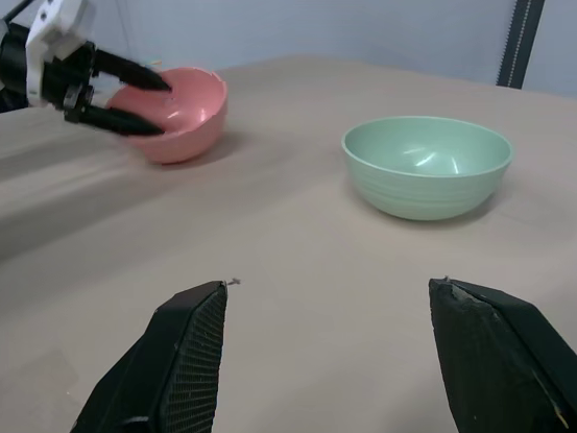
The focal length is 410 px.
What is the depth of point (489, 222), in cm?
32.2
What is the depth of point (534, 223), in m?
0.321
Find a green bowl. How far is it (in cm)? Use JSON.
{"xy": [418, 157], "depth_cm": 37.6}
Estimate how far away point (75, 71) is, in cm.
34.5
